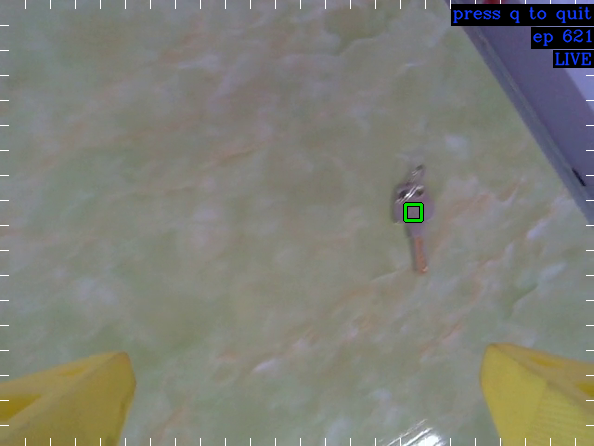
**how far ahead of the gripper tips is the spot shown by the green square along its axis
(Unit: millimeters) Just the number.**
130

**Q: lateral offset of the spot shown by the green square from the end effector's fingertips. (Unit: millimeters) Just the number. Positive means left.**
-66

